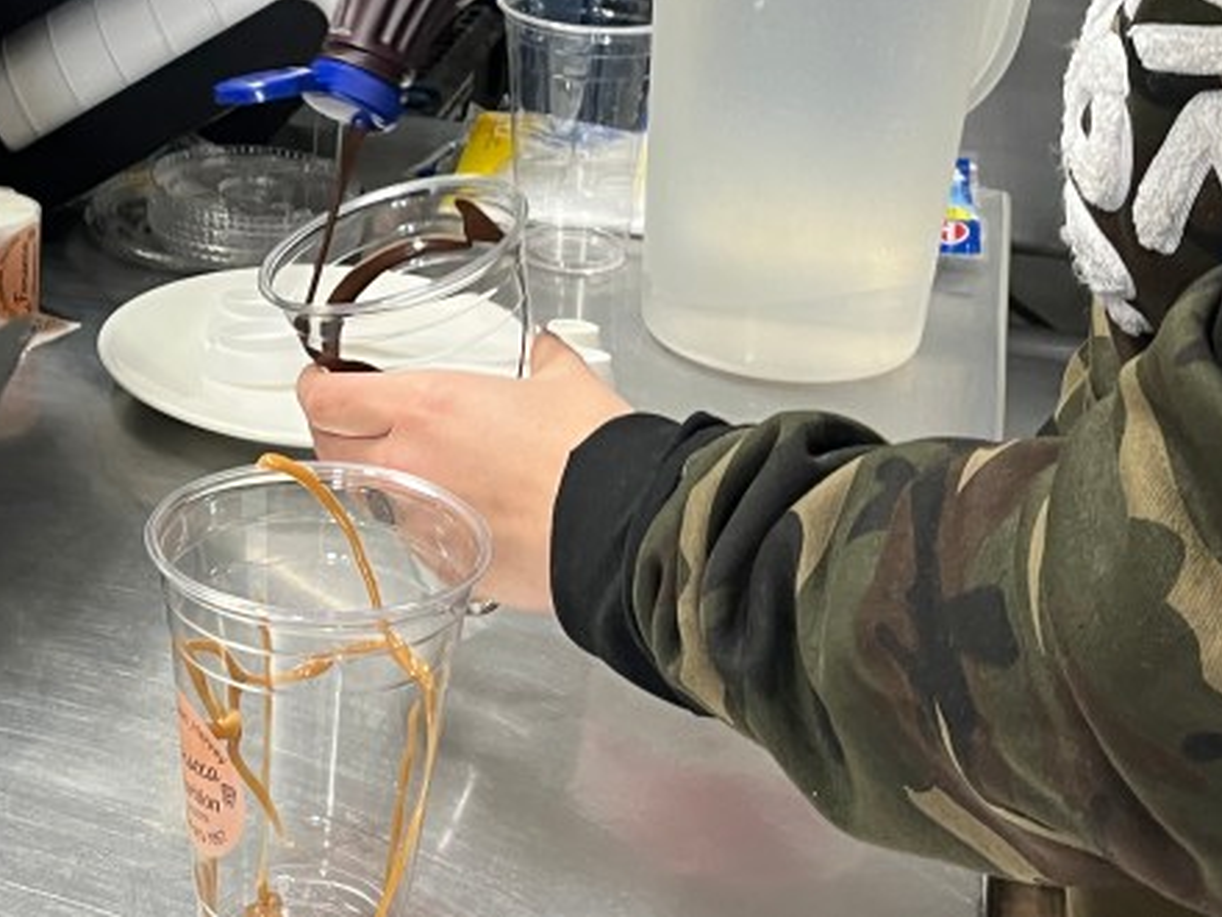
At its longest, the dark sleeve cuff measures roughly 0.09 meters.
A straight line from the white plate at x=265, y=357 to the dark sleeve cuff at x=615, y=534 would be 0.34 meters long.
Comparing the white plate at x=265, y=357 and the clear plastic cup at x=579, y=115, the smaller distance from the camera belongs to the white plate.
